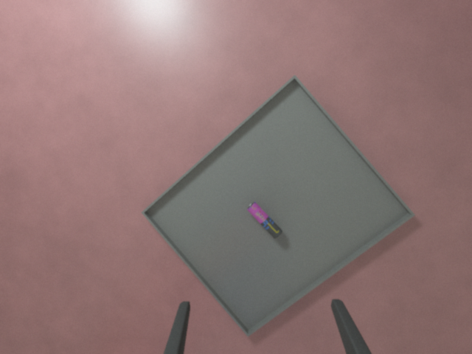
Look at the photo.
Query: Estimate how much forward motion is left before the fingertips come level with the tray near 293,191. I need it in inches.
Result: about 8.0 inches
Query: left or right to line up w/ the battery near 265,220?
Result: right
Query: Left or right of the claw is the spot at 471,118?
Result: right
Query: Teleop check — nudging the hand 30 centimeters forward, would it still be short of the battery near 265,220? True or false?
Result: false
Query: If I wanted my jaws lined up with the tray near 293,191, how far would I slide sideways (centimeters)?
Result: 6.0 centimeters to the right
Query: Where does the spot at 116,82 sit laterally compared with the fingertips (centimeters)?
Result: 16.6 centimeters to the left
